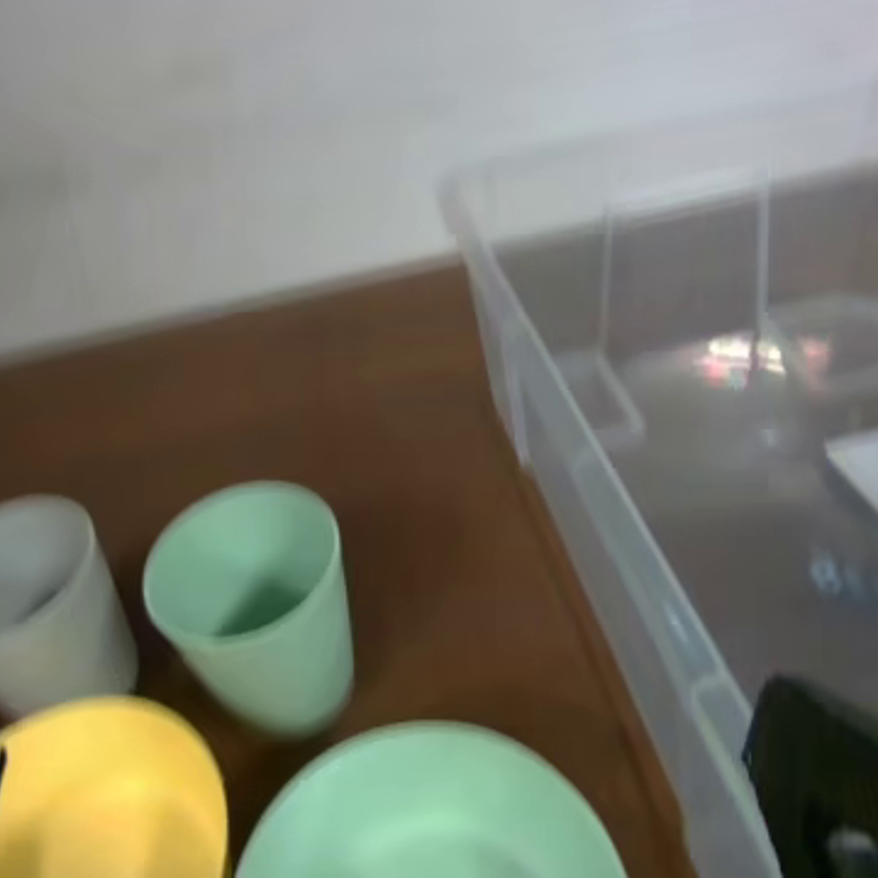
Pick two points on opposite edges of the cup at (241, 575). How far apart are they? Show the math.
True size ≈ 9.7 cm
Edges: (231, 488), (261, 727)
Size in pixels = √((261 − 231)² + (727 − 488)²) = 241 px
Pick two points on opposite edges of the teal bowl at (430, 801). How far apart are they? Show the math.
True size ≈ 10.0 cm
Edges: (276, 799), (584, 799)
Size in pixels = 584 − 276 = 308 px
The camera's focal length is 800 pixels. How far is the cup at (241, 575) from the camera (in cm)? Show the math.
Depth = focal length × true size / size in pixels = 800 × 9.7 / 241 = 32.2 cm
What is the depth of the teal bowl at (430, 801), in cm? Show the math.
Depth = focal length × true size / size in pixels = 800 × 10.0 / 308 = 26.0 cm
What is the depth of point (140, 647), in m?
0.384
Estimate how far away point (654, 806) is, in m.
0.288
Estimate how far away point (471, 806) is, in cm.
28.3
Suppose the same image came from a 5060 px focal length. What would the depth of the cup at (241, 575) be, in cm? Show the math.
Depth = focal length × true size / size in pixels = 5060 × 9.7 / 241 = 203.7 cm
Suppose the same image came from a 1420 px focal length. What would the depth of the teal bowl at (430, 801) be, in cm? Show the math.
Depth = focal length × true size / size in pixels = 1420 × 10.0 / 308 = 46.1 cm
